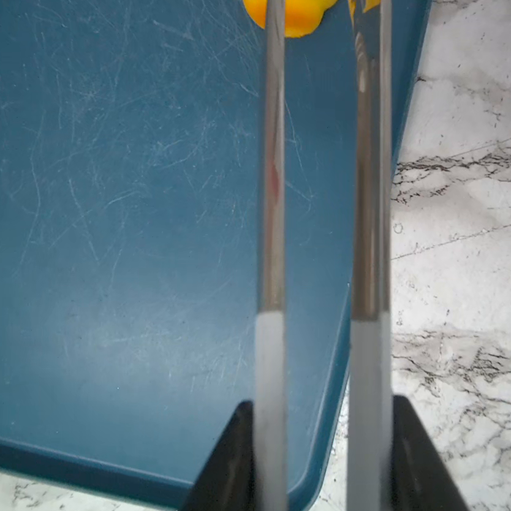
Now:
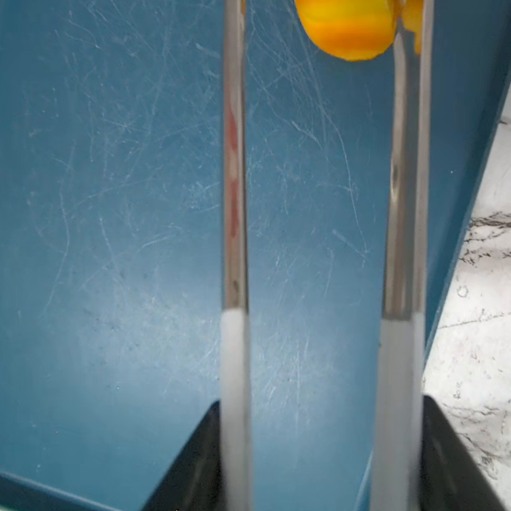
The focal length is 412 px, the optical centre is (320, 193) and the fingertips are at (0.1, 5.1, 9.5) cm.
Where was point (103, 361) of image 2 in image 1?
[74, 313]
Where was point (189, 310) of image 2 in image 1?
[154, 260]
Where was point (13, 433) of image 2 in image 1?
out of view
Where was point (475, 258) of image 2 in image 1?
[407, 198]
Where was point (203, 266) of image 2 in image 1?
[166, 219]
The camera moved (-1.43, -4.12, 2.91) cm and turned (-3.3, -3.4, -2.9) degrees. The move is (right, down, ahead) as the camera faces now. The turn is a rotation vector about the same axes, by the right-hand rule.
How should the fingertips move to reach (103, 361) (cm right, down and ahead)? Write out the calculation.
In image 1: (74, 313)
Lens distortion: small
With the camera's turn undone = (74, 313) rotated by (3.3, 3.4, 2.9) degrees = (104, 273)
Parallax in y = 273 − 361 = -88 px
Pixels from centre = 273 − 193 = 80 px
Depth = (focal length × move down − pixels from centre × move ahead) / parallax = (412 × (-4.12) − 80 × 2.91) / (-88) = (-1697.44 − 232.8) / (-88) = -1930.24 / (-88) = 21.9 cm
Right of the camera ≈ -11.5 cm
Down from the camera ≈ 8.3 cm
Offset = (right, down, depth) − fingertips = (-11.5, 8.3, 21.9) − (0.1, 5.1, 9.5) = (-11.6, 3.2, 12.4) cm
Between the fingers? no
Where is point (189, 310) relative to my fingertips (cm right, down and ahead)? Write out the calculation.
In image 1: (154, 260)
Lens distortion: small
With the camera's turn undone = (154, 260) rotated by (3.3, 3.4, 2.9) degrees = (180, 227)
Parallax in y = 227 − 310 = -83 px
Pixels from centre = 227 − 193 = 34 px
Depth = (focal length × move down − pixels from centre × move ahead) / parallax = (412 × (-4.12) − 34 × 2.91) / (-83) = (-1697.44 − 98.94) / (-83) = -1796.38 / (-83) = 21.6 cm
Right of the camera ≈ -6.9 cm
Down from the camera ≈ 5.7 cm
Offset = (right, down, depth) − fingertips = (-6.9, 5.7, 21.6) − (0.1, 5.1, 9.5) = (-7.0, 0.6, 12.1) cm
Between the fingers? no
